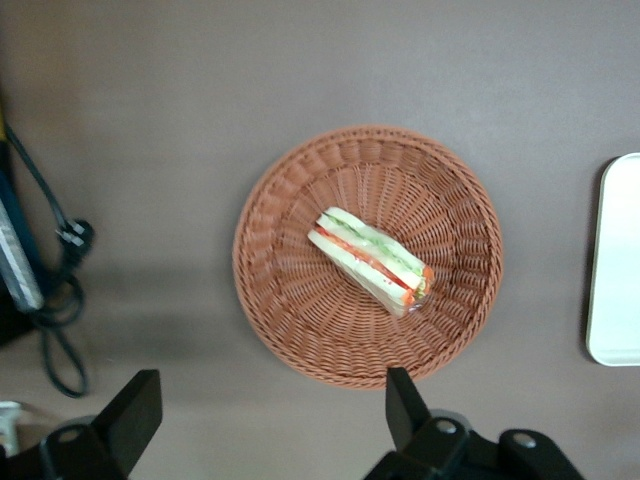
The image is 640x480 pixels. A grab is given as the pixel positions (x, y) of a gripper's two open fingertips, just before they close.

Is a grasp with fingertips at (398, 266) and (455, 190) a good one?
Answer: No

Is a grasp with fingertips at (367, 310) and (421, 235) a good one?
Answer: Yes

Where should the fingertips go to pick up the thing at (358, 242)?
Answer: [[367, 302], [421, 242]]

